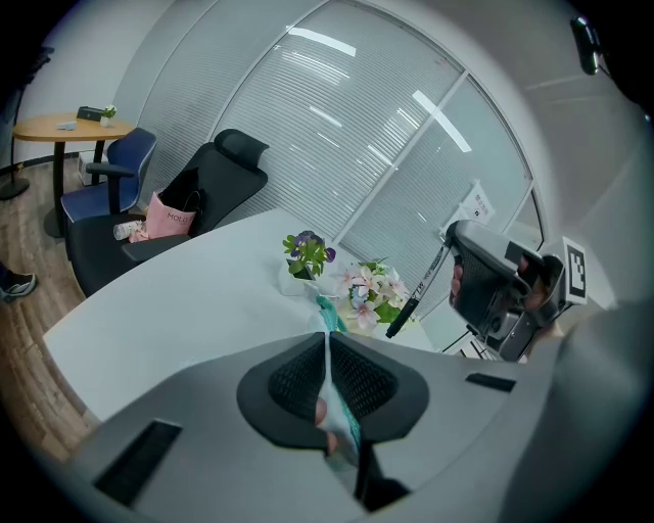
which of the surface at (342,162) and the surface at (448,237) does the camera see from farther away
Use a full sentence.

Comparing how far the surface at (342,162) and the surface at (448,237) are from the camera, the farther is the surface at (342,162).

which of the surface at (309,276) and the surface at (329,172) does the camera see from farther away
Use a full sentence.

Comparing how far the surface at (309,276) and the surface at (329,172) are from the camera, the farther is the surface at (329,172).

which of the surface at (434,212) and the surface at (279,295) does the camera see from farther away
Use a full sentence.

Comparing how far the surface at (434,212) and the surface at (279,295) are from the camera, the farther is the surface at (434,212).

what depth is the surface at (367,296) at
Roughly is fine. Use a full sentence.

The distance between the lens and the surface at (367,296) is 12 in.

How far apart are the surface at (434,212) and the surface at (309,276) in real space, point to point? Roughly is fine. Use a full sentence.

As the crow flies, the surface at (434,212) to the surface at (309,276) is 40 in.

Calculate the distance from the surface at (279,295) to the surface at (448,237). Roughly is fine. Use a full sentence.

The estimated distance from the surface at (448,237) to the surface at (279,295) is 13 in.

